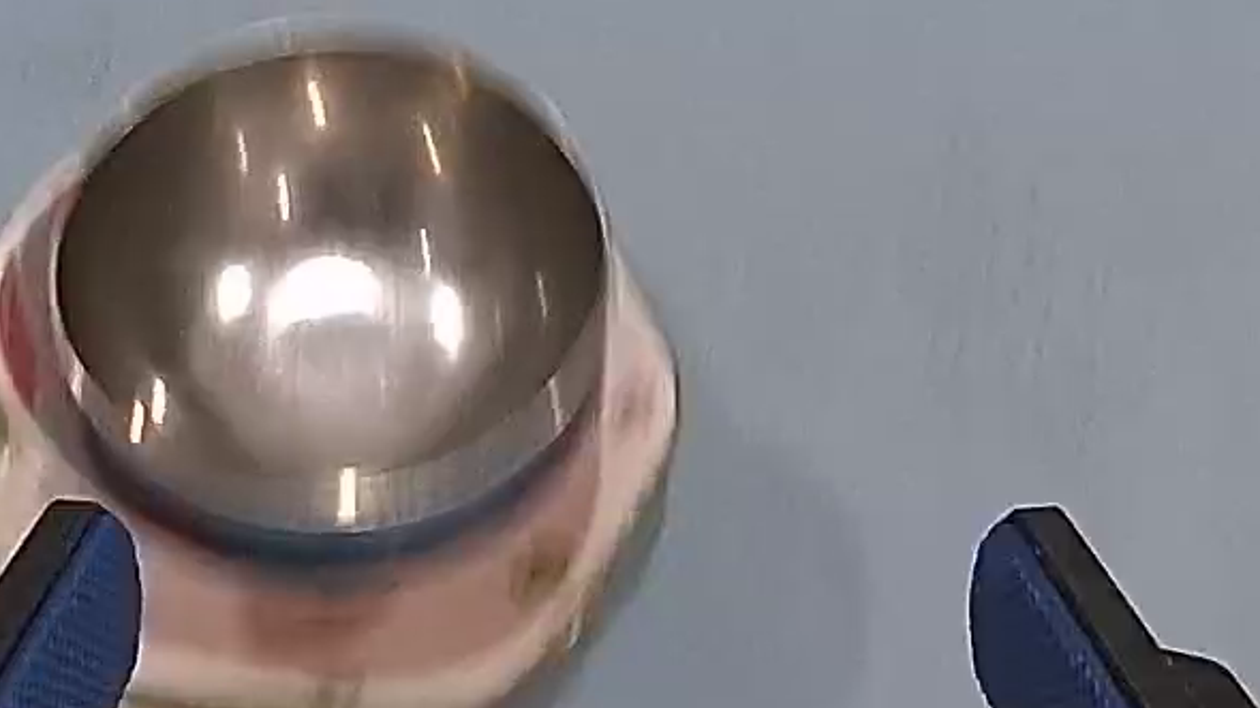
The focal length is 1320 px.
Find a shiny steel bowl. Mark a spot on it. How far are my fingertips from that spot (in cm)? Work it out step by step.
Where the fingertips would meet: at (546, 540), depth ~ 12.9 cm
Shiny steel bowl: at (330, 281), depth ~ 29.5 cm
Ahead = object depth - fingertip depth = 29.5 - 12.9 = 16.6 cm
Right of the fingertips ~ -4.8 cm
Down from the fingertips ~ -1.3 cm
Straight-line distance = sqrt(ahead**2 + right**2 + down**2) = sqrt(16.6**2 + (-4.8)**2 + (-1.3)**2) = 17.3 cm
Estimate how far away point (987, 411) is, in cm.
39.9
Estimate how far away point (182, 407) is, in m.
0.27
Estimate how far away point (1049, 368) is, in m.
0.41
